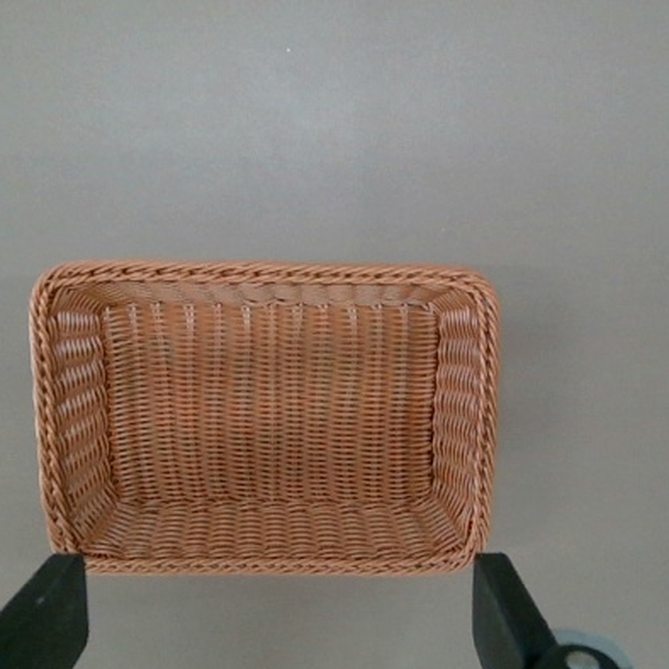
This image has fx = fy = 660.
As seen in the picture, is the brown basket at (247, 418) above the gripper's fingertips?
yes

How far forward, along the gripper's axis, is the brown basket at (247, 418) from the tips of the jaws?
15.2 inches

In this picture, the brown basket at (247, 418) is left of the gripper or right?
left

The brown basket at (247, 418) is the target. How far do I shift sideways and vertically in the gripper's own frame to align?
left 2.1 inches, then down 2.1 inches

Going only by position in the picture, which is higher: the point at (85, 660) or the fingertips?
the fingertips

